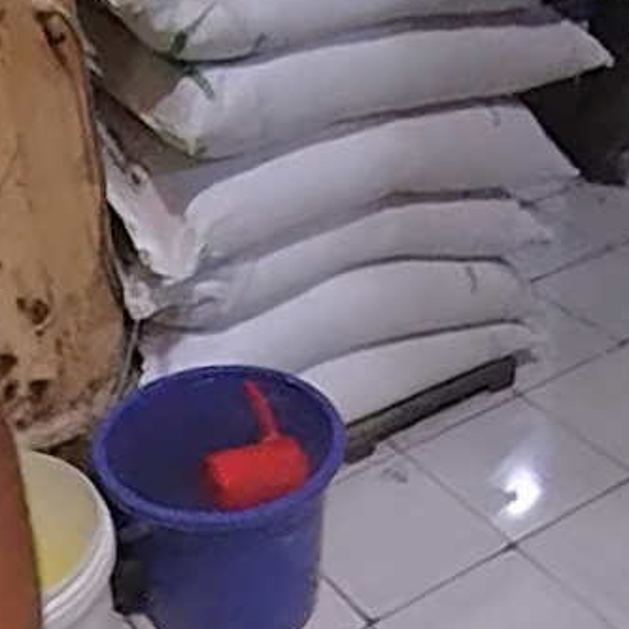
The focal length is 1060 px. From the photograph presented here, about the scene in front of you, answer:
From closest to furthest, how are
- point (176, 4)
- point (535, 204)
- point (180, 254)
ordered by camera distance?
point (176, 4), point (180, 254), point (535, 204)

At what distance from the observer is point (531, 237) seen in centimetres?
208.6

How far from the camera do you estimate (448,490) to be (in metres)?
1.842

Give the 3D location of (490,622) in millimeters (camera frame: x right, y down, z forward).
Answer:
(270, 473, 1597)

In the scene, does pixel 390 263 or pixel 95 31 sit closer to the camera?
pixel 95 31

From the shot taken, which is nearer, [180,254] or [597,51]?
[180,254]

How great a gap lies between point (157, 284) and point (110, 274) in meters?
0.090

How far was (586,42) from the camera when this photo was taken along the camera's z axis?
1746mm

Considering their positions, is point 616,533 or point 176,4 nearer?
point 176,4

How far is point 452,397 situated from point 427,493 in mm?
256

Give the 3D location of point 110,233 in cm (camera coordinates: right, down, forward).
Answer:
(-29.2, -11.5, 152.2)

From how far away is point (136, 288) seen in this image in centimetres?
153.8

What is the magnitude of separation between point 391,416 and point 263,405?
536 millimetres

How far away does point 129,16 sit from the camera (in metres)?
1.374

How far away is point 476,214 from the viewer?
6.203ft

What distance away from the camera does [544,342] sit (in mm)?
2141

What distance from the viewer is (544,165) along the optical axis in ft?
6.383

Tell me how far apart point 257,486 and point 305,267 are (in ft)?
1.356

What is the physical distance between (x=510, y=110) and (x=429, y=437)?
613 millimetres

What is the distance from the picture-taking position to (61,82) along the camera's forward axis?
1.361 metres

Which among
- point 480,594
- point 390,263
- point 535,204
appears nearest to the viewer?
point 480,594

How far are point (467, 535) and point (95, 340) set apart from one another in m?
0.734

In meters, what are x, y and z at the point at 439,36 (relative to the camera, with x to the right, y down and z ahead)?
(0.190, -0.421, 1.641)
